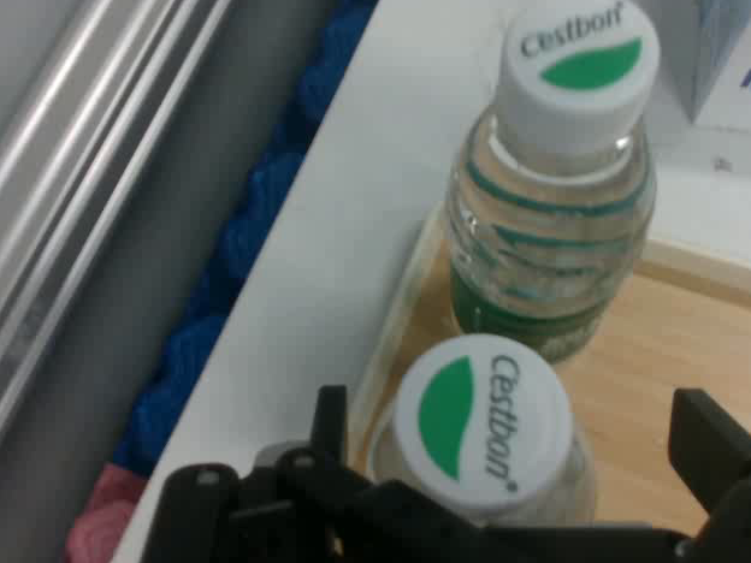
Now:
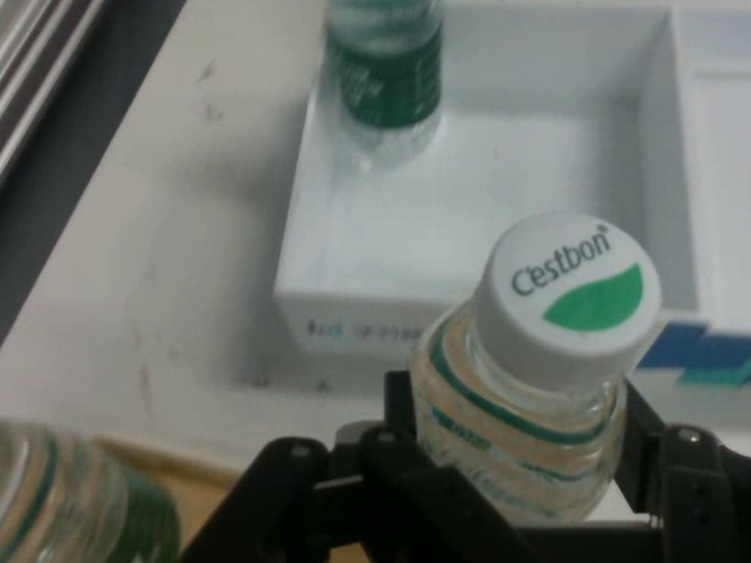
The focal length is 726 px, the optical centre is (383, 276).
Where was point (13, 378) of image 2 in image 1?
[357, 128]
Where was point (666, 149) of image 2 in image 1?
out of view
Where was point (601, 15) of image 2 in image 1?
out of view
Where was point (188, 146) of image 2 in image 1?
out of view
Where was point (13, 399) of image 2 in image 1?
[360, 150]
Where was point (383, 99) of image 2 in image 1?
out of view
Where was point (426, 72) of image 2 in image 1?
out of view
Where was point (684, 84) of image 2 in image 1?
out of view
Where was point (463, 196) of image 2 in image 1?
out of view
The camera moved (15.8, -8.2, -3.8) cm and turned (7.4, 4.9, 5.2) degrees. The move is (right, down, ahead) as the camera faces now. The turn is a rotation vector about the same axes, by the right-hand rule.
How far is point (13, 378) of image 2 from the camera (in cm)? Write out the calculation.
Match in image 1: (357, 128)
Lens distortion: small
Without the rotation = (357, 128) rotated by (-7.4, -4.9, -5.2) degrees = (286, 229)
Parallax in x = 286 - 13 = 273 px
Pixels from centre = 286 - 383 = -97 px
Depth = (focal length × move right - pixels from centre × move ahead) / parallax = (726 × 15.8 - (-97) × (-3.8)) / 273 = (11470.8 - 368.6) / 273 = 11102.2 / 273 = 40.7 cm
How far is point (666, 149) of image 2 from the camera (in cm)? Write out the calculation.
Match in image 1: out of view, so can't triangulate
Depth ≈ 40.3 cm
